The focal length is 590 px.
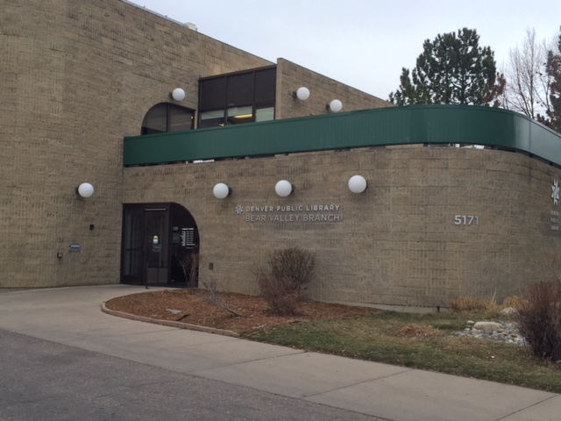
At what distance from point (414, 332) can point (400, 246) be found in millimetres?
3919

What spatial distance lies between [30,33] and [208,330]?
40.5 feet

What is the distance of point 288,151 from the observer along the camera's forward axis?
16781mm

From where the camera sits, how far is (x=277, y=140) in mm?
17031

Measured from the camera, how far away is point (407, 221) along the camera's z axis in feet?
48.2

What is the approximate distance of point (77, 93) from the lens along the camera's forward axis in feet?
63.6

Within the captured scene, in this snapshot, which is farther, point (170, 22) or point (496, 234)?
point (170, 22)

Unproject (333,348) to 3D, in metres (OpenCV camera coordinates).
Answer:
(0.88, 2.30, 9.80)

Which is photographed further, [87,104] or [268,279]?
[87,104]

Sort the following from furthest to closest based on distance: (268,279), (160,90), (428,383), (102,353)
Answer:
1. (160,90)
2. (268,279)
3. (102,353)
4. (428,383)

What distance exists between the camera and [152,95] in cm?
2183

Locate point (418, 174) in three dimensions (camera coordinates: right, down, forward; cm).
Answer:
(345, -91, 1469)

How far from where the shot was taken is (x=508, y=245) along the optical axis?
581 inches

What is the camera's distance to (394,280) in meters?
14.7

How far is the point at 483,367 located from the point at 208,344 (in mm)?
4528

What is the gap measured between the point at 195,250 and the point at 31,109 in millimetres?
6723

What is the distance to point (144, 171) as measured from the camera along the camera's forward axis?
65.8 feet

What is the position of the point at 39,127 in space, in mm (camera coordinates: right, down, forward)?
(-7549, -2599, 18453)

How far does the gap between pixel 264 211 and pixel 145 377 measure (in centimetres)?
948

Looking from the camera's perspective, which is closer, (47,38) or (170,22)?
(47,38)

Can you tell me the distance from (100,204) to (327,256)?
8.74 meters

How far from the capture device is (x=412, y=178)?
48.3 ft

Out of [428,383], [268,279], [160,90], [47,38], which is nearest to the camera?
[428,383]
